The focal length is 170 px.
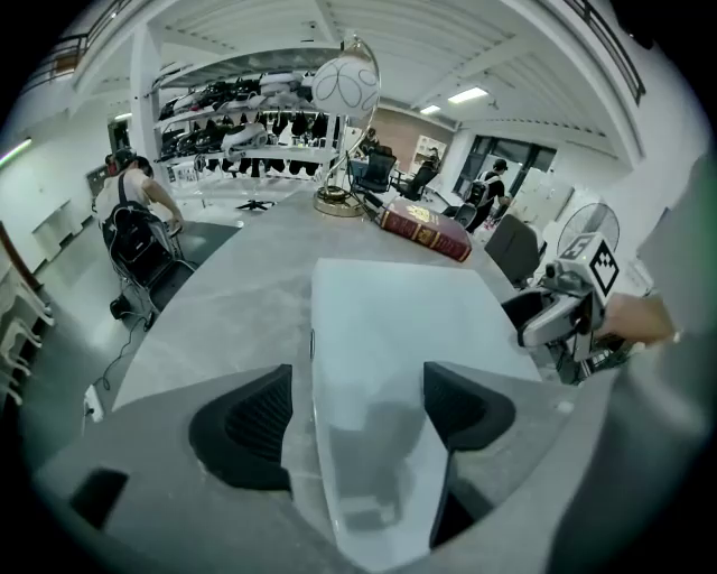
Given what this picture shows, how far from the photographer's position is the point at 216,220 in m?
1.734

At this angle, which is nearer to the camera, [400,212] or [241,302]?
[241,302]

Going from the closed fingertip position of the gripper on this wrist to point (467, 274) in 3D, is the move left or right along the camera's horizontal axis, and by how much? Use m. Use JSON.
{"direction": "right", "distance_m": 0.132}

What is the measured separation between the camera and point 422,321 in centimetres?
13.8

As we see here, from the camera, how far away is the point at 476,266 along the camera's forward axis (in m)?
0.411

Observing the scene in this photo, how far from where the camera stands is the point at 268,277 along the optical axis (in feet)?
0.796

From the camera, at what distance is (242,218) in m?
1.840

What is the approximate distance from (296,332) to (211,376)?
112 millimetres

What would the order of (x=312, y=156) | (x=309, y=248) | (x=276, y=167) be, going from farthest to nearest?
(x=276, y=167), (x=312, y=156), (x=309, y=248)

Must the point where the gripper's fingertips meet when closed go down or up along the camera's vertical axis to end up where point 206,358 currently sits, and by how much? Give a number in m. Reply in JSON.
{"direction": "down", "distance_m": 0.034}

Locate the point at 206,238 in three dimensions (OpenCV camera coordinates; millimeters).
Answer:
(-1521, -444, 1338)

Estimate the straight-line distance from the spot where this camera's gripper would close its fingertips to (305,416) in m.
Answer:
0.099

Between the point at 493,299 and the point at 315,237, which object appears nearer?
the point at 493,299

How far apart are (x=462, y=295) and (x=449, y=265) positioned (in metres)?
0.235

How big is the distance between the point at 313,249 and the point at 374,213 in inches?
8.08

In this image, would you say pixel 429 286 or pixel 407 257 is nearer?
pixel 429 286

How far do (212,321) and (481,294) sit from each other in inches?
13.09

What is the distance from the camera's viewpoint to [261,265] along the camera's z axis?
25.7 cm

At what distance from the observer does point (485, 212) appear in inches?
87.79

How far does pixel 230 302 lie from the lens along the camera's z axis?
201mm

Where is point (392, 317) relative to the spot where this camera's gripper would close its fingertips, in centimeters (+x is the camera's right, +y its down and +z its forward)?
(2.0, -2.4, 2.5)

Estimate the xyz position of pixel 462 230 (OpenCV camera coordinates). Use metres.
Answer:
(0.286, -0.143, 0.413)

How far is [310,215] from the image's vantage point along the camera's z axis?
1.304 feet

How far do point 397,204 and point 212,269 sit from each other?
435 mm

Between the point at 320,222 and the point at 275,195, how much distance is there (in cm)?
136.5

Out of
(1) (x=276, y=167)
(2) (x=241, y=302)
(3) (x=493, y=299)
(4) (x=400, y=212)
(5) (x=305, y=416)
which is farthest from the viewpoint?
(1) (x=276, y=167)

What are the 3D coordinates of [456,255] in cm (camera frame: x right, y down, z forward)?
(23.4, -6.5, 36.7)
